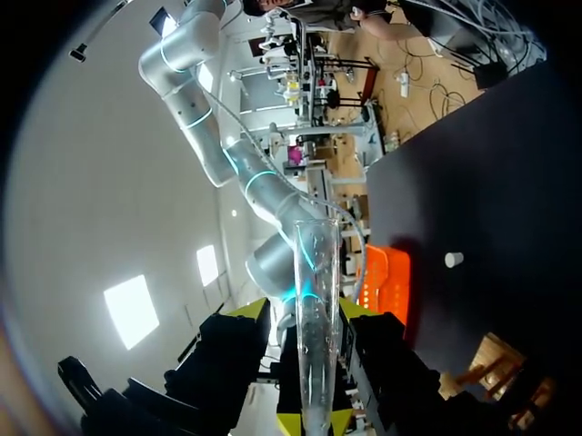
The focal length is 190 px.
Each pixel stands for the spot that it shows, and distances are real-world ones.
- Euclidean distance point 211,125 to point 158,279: 2.08 m
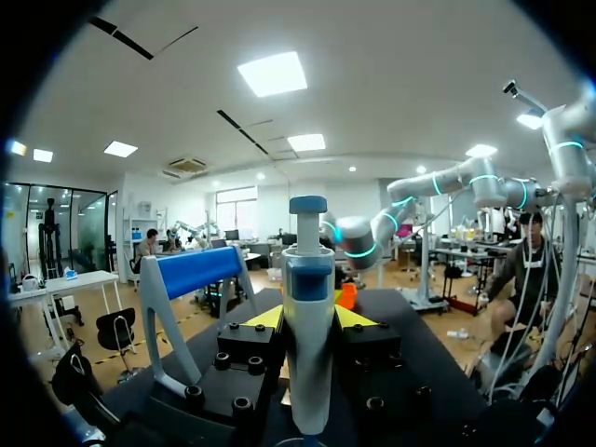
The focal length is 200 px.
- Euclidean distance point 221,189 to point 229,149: 2.85 m
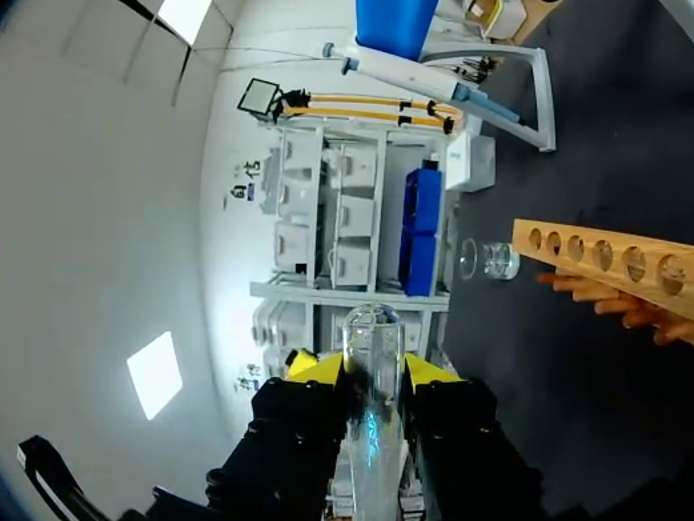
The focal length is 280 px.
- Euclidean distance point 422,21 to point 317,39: 2.73 m
